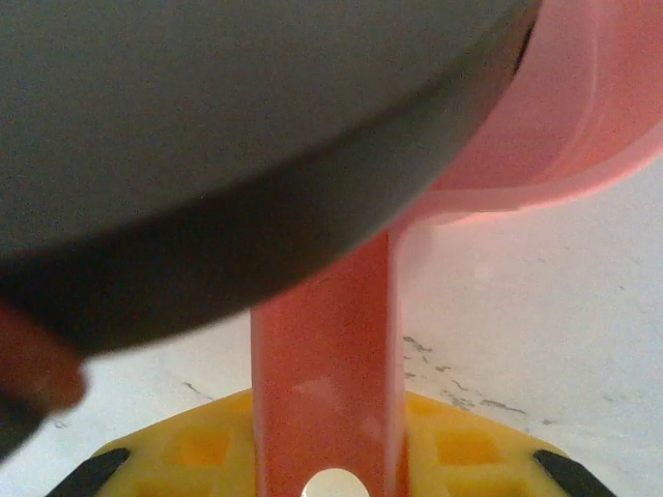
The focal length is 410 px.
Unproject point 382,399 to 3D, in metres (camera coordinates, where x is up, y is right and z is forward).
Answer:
(-0.025, 0.009, 0.069)

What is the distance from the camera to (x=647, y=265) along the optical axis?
0.092 meters

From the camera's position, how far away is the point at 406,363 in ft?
0.332

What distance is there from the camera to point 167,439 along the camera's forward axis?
0.219ft

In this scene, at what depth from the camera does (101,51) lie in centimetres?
10.0

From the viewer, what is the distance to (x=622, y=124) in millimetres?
89

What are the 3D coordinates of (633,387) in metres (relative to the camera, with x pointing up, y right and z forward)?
(-0.031, 0.068, 0.091)

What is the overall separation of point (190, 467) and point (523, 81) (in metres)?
0.109

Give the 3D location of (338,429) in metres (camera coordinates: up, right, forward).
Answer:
(-0.031, 0.001, 0.071)

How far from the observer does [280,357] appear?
0.069m

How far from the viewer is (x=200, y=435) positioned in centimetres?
7.1

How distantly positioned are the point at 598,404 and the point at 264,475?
3.02 inches

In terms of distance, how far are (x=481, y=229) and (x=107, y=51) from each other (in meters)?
0.102

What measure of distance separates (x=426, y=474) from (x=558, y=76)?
9.6 cm

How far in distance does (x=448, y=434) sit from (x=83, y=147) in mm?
98

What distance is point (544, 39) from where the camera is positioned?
0.327ft

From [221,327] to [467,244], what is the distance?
0.224ft

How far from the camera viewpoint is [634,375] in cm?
9.1
